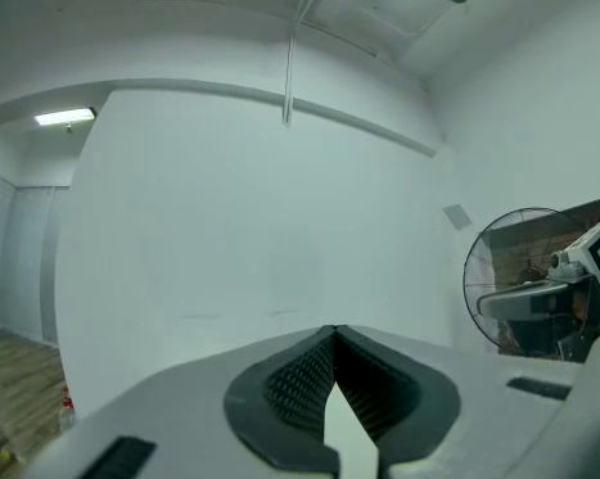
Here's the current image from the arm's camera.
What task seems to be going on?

No clear task; the gripper looks empty.

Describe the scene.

A dark gripper with textured inner surfaces points toward a large, blank white wall in an indoor space. On the right is a round fan with a wire guard, next to some equipment. On the left, an opening shows a wood-look floor and a lit ceiling light.

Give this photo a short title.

Gripper Facing a Blank Wall

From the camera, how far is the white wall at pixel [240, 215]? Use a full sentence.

By my estimate, the white wall at pixel [240, 215] is 0.835 meters from the camera.

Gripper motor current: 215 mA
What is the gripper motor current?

The gripper motor current is 215 mA.

